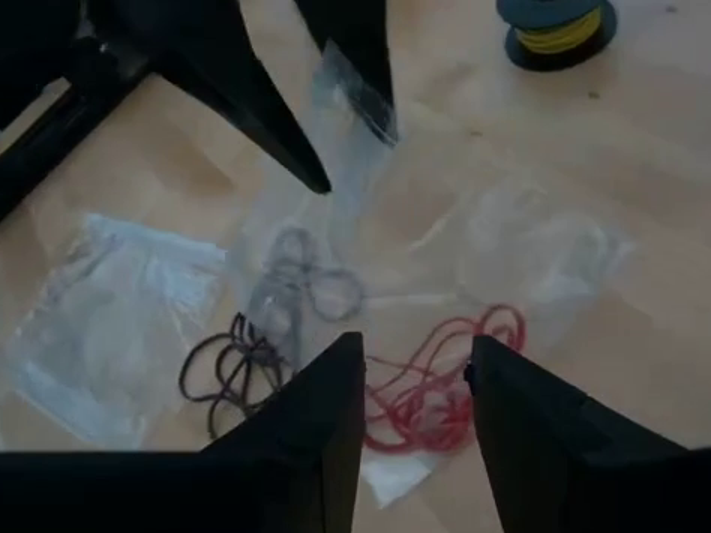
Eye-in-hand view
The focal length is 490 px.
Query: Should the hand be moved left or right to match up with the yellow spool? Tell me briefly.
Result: Easy: right.
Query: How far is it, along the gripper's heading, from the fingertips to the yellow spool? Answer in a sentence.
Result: It's 0.219 meters.
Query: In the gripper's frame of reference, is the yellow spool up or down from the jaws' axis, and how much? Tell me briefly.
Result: A correction of 0.084 meters up.
